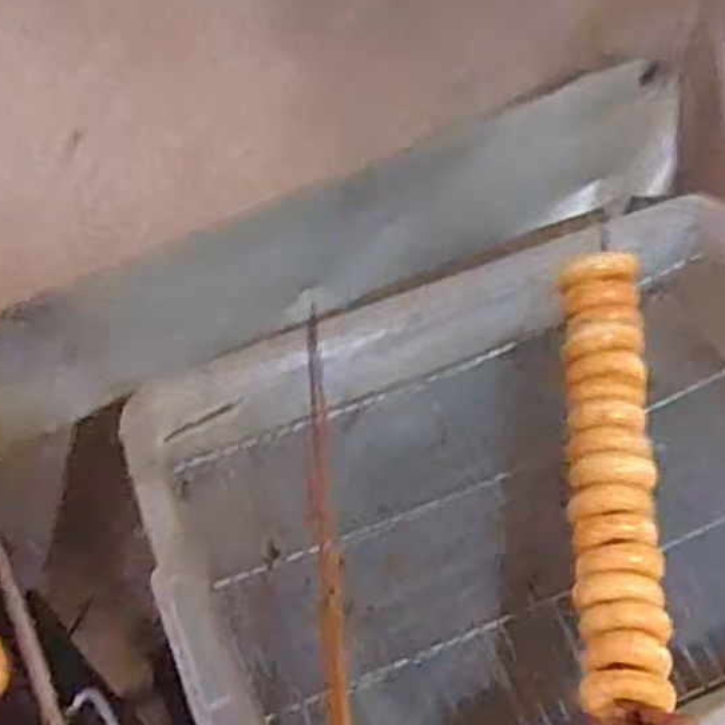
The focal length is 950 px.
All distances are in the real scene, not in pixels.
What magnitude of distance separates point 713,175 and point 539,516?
443 mm

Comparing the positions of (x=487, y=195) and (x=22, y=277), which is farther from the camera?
(x=487, y=195)

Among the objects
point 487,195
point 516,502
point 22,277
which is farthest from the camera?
point 487,195

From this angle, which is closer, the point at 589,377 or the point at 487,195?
the point at 589,377

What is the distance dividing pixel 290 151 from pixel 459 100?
169 mm

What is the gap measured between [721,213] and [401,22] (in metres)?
0.374

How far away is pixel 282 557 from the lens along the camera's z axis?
899 millimetres

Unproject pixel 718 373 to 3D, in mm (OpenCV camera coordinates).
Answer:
(365, 14, 965)

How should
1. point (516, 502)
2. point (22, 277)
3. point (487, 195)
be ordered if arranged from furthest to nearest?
point (487, 195)
point (516, 502)
point (22, 277)

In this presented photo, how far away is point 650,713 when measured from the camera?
695mm

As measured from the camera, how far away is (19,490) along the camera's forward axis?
0.928 m

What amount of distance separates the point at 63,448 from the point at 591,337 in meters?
0.533

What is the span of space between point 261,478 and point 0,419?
0.252 m

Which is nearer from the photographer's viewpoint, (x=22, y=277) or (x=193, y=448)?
(x=22, y=277)

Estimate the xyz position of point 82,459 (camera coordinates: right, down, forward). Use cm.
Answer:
(-34.3, 12.2, 116.2)

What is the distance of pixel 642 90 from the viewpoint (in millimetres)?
1026

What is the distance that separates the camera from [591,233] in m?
0.959

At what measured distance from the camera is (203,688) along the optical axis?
723 mm

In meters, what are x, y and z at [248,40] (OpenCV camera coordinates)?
(-0.089, -0.248, 0.780)

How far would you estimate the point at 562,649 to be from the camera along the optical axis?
85.0 cm

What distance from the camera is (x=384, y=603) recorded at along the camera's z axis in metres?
0.891

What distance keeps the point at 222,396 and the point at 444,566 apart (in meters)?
0.271

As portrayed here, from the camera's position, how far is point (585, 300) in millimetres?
934
